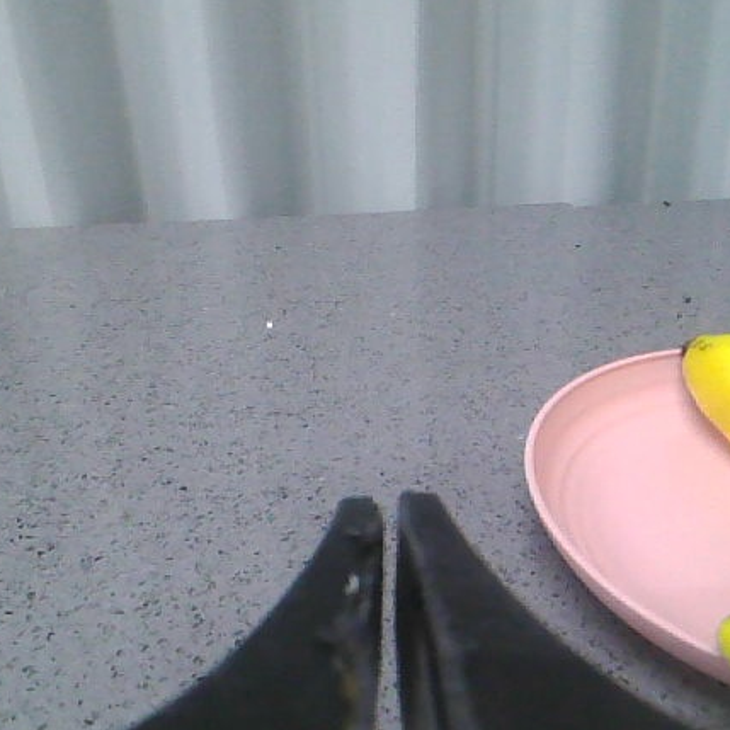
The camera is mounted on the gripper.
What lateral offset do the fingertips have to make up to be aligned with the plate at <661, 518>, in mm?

Right: 109 mm.

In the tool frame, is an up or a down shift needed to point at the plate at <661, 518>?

Down.

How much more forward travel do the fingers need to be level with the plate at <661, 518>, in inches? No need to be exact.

7 in.

